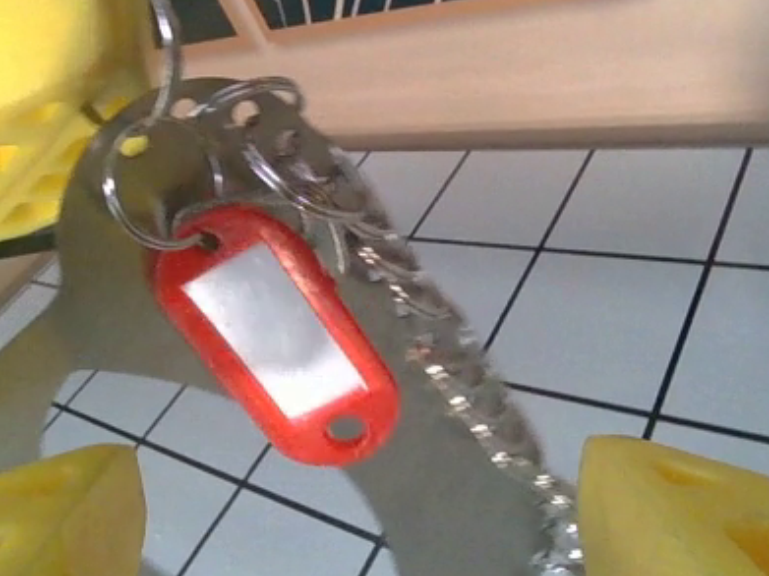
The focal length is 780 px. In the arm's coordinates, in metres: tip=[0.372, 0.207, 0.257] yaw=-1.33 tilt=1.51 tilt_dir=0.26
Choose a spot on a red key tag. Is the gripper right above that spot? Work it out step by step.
Red key tag: at (248, 295)
Going straight down, the gripper lands: below the image
Error right in the image: about -0.012 m
Error up in the image: about 0.028 m
Image right, in the arm's axes = (cos(yaw), sin(yaw)) = (cos(-1.33), sin(-1.33)) = (0.238, -0.971)
Image up, in the arm's axes = (-sin(yaw), cos(yaw)) = (0.971, 0.238)
Move = error right * image right + error up * image up = -0.012 * (0.238, -0.971) + 0.028 * (0.971, 0.238) = (0.024, 0.018) m
Target = tip + move = (0.372, 0.207) + (0.024, 0.018) = (0.396, 0.225) m
Distance to move = sqrt(0.024^2 + 0.018^2) = 0.030 m
Lined up (within 0.02 m)? 0.030 >= 0.02, so no
